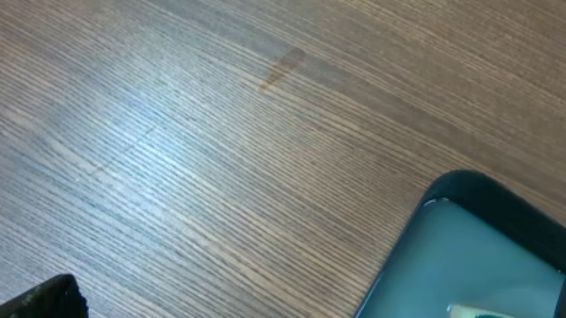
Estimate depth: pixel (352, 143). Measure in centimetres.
28.2 centimetres

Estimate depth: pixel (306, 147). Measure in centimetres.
28.1 centimetres

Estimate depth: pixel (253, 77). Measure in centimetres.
29.1 centimetres

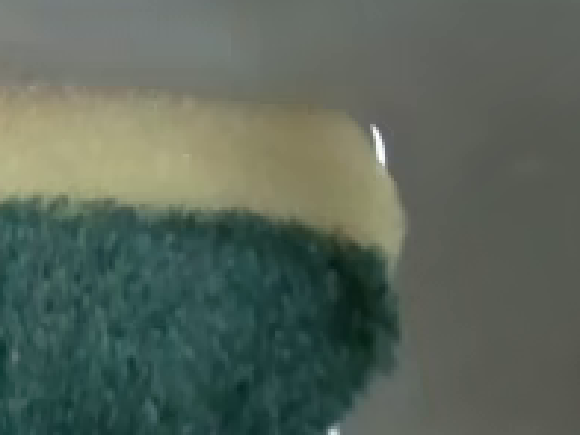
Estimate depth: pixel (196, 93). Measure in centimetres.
9.0 centimetres

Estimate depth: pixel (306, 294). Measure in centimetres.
6.9 centimetres

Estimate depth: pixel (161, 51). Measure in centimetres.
8.8 centimetres

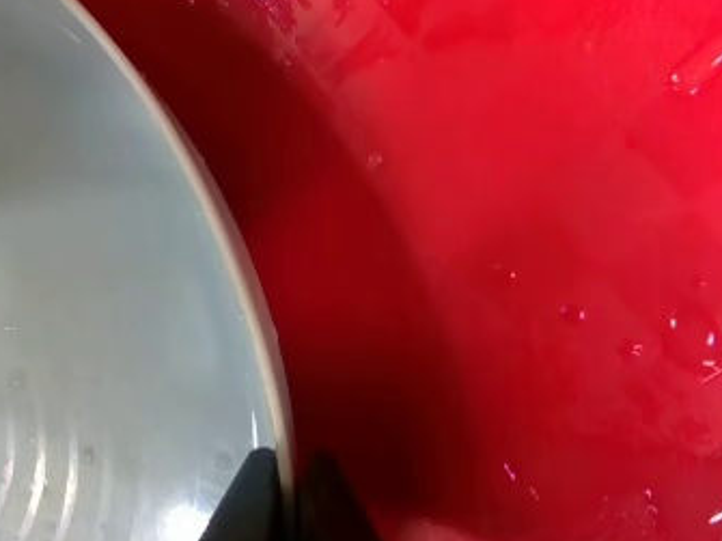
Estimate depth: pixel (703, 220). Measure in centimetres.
8.5 centimetres

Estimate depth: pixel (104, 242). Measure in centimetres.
10.6 centimetres

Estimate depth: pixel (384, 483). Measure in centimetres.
10.4 centimetres

